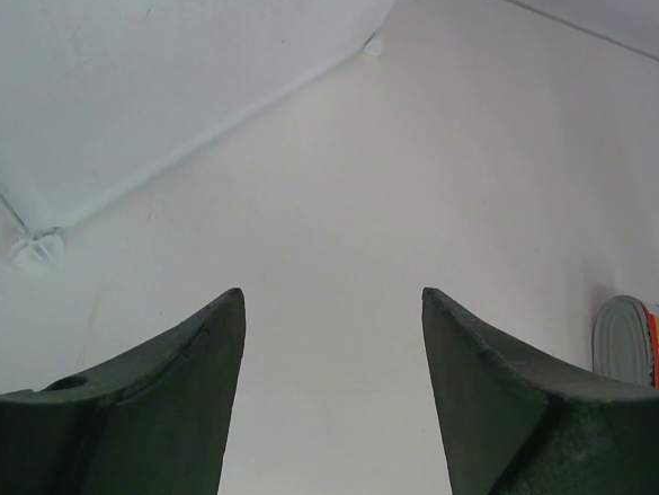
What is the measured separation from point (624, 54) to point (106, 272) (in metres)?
0.834

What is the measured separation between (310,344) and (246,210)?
13.0 centimetres

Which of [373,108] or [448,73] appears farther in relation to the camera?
[448,73]

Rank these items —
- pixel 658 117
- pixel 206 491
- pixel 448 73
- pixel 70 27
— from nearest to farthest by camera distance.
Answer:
pixel 206 491 < pixel 70 27 < pixel 448 73 < pixel 658 117

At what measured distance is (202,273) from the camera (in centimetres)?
36.0

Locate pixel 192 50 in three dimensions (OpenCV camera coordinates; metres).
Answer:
(-0.085, -0.123, 0.272)

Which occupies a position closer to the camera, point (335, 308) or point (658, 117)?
point (335, 308)

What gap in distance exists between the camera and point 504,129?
1.785 ft

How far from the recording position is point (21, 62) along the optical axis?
0.625 ft

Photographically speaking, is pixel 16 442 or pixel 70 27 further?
pixel 70 27

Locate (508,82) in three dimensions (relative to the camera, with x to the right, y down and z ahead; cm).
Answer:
(24.2, -22.2, 58.2)

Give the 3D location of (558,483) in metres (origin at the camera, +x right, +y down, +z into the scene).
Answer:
(0.033, 0.034, 0.063)

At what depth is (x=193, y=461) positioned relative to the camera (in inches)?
3.80

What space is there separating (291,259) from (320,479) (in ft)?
0.584

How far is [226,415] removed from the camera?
0.411 feet

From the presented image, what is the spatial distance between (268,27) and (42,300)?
0.840 feet

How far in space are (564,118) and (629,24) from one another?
29.6 centimetres

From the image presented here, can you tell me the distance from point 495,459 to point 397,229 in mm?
363

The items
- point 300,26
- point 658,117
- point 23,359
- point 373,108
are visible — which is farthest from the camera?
point 658,117

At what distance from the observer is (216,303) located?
0.131m

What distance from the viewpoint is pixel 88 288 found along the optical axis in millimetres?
329

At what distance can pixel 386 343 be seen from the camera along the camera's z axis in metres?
0.392

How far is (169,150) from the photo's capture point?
1.160 ft
